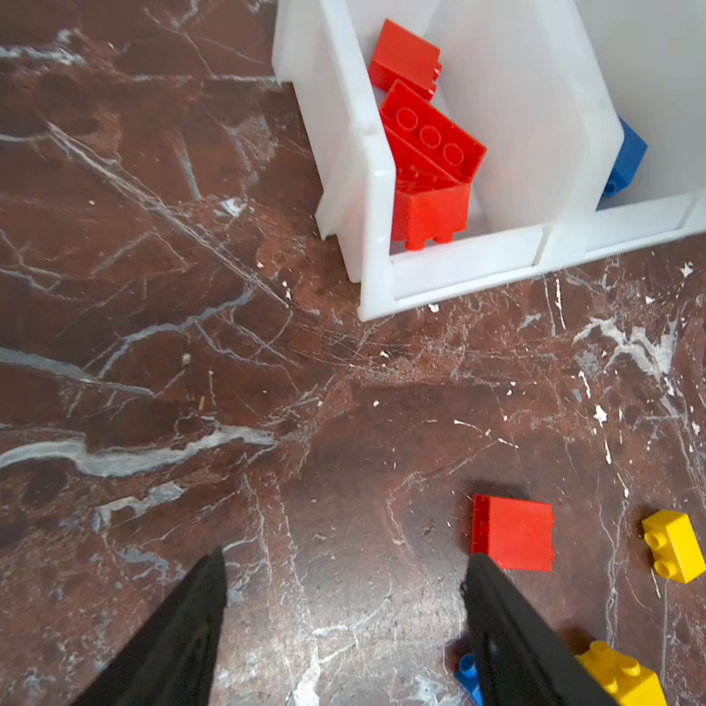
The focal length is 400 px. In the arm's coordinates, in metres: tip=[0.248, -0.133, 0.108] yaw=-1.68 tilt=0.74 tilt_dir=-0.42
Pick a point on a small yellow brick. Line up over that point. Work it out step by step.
Small yellow brick: at (670, 538)
Going straight down, the gripper lands at: (282, 516)
Gap right in the image ≈ 0.224 m
Gap up in the image ≈ -0.019 m
Image right, in the arm's axes = (cos(yaw), sin(yaw)) = (cos(-1.68), sin(-1.68)) = (-0.109, -0.994)
Image up, in the arm's axes = (-sin(yaw), cos(yaw)) = (0.994, -0.109)
Move = gap right · image right + gap up · image up = 0.224 · (-0.109, -0.994) + (-0.019) · (0.994, -0.109) = (-0.043, -0.221) m
New position = tip + move = (0.248, -0.133) + (-0.043, -0.221) = (0.205, -0.354) m
Length of the move = √((-0.043)² + (-0.221)²) = 0.225 m
Lined up before the move (within 0.02 m)? 0.225 ≥ 0.02, so no
